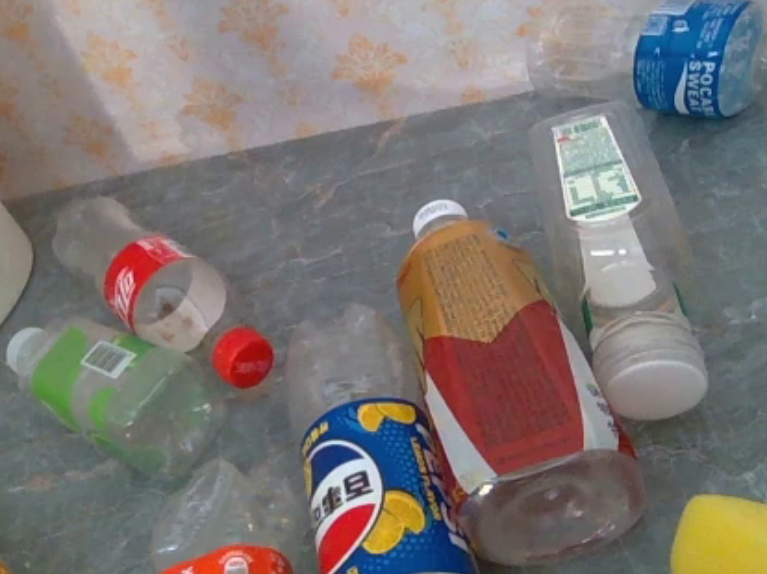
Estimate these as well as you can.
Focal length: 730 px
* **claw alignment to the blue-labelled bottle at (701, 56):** 0.20 metres right / 0.00 metres up
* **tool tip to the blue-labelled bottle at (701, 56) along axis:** 0.32 metres
